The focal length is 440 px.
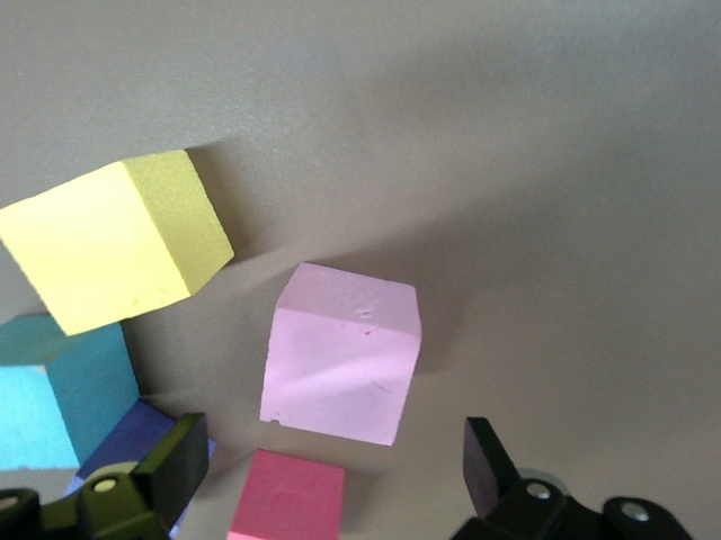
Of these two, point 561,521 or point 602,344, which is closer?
point 561,521

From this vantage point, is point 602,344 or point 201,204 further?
point 602,344

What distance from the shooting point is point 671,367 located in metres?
0.254

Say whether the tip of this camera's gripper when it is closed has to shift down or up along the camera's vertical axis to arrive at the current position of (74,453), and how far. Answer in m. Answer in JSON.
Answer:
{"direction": "down", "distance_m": 0.027}

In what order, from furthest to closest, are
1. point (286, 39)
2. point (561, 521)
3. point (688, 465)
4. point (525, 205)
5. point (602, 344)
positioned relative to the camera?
point (688, 465)
point (602, 344)
point (525, 205)
point (286, 39)
point (561, 521)

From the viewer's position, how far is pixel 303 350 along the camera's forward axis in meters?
0.189

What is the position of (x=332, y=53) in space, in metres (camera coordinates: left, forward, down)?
(0.015, 0.203, -0.104)

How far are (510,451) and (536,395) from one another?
0.044 meters

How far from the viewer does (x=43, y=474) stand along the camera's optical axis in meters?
0.296

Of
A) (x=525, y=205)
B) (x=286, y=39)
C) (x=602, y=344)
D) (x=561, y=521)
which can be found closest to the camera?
(x=561, y=521)

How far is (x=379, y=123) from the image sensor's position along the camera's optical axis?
0.213 metres

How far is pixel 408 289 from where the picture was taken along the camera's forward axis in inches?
9.21

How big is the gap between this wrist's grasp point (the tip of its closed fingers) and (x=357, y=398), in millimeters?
34

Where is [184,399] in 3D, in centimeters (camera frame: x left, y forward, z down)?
(11.2, 27.2, 7.8)

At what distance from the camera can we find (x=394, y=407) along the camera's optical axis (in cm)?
19.8

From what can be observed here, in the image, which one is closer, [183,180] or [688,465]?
[183,180]

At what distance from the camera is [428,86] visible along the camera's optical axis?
20.7 centimetres

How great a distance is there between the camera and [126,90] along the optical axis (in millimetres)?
211

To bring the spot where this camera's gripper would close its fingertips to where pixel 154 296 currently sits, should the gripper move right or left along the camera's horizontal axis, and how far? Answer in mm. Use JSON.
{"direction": "left", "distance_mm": 78}

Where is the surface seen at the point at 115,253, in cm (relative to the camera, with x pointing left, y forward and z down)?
(10.1, 17.7, -0.9)

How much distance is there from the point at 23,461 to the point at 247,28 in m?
0.238

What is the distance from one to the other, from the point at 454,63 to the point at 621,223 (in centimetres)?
11.9

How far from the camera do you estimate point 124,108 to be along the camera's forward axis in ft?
0.701

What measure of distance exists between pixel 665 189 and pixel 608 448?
0.535ft

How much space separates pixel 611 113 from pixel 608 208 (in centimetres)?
4.7

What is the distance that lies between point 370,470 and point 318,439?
0.136 feet

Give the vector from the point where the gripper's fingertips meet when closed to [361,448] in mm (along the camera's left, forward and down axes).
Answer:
(-8, 117, 50)
